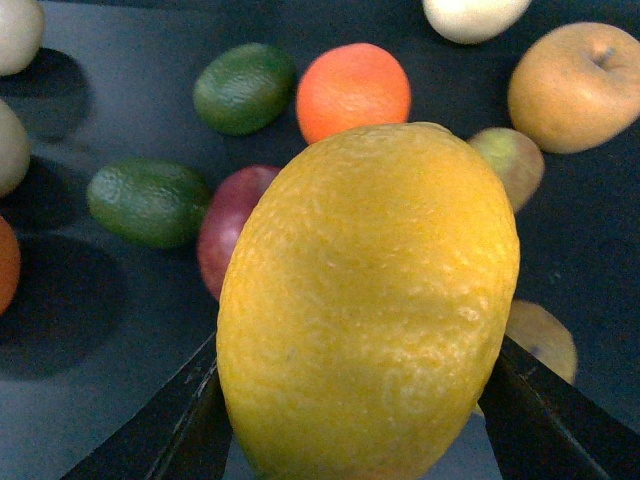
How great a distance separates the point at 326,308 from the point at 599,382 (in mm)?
256

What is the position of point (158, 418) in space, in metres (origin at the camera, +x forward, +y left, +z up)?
(0.065, 0.027, -0.029)

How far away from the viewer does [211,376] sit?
0.07 metres

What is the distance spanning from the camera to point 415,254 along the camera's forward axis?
0.07 m

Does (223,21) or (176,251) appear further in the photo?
(223,21)

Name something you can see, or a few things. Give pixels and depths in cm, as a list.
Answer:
- shelf (90, 399): 23.2 cm
- lemon (370, 310): 6.6 cm

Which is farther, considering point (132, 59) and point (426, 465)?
point (132, 59)

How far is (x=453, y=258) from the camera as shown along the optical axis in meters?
0.07

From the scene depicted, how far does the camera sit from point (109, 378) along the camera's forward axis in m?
0.24

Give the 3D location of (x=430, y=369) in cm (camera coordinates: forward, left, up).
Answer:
(6.5, -1.8, -2.0)

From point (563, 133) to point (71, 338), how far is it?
1.191ft

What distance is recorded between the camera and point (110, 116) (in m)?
0.33

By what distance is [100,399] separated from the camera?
232 millimetres

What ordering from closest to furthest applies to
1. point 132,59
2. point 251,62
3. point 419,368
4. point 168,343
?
1. point 419,368
2. point 168,343
3. point 251,62
4. point 132,59

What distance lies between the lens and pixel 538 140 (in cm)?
30.4

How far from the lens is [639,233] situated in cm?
28.8

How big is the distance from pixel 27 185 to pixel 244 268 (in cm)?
30.0

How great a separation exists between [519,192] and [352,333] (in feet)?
0.80
